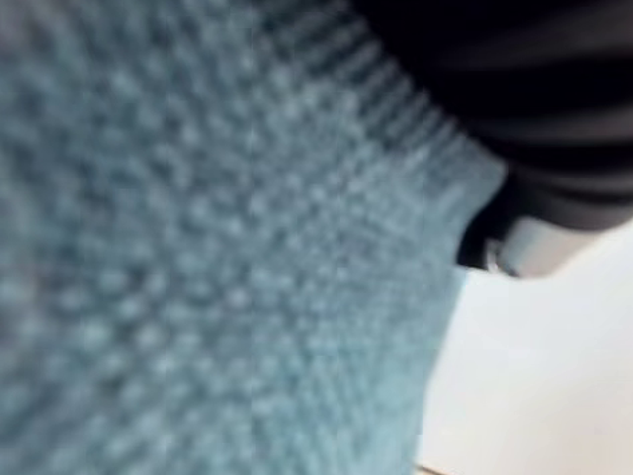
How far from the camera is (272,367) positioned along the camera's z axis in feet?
0.180

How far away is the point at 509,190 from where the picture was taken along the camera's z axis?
72 mm

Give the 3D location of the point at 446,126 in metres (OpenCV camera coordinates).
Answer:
(0.020, -0.017, 0.062)

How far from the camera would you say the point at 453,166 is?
6.7 cm

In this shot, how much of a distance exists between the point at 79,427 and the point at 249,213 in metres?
0.028

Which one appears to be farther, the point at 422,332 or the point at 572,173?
the point at 422,332

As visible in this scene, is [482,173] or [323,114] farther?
[482,173]

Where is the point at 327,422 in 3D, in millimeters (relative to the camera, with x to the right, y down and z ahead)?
(2, 30, 64)

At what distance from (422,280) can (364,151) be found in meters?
0.031

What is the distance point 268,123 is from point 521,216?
2.07 inches

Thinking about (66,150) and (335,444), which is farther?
(335,444)

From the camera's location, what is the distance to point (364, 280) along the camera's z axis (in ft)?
0.209

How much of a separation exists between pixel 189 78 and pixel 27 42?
14 millimetres

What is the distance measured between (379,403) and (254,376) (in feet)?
0.105

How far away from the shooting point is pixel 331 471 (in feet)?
0.216

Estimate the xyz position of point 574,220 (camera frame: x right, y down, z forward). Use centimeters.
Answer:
(4.6, -0.3, 6.9)

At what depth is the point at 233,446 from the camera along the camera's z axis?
0.053 m

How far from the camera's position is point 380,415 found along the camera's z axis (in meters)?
0.076

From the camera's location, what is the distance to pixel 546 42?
45 mm

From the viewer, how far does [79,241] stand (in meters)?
0.043

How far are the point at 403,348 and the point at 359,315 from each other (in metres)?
0.019
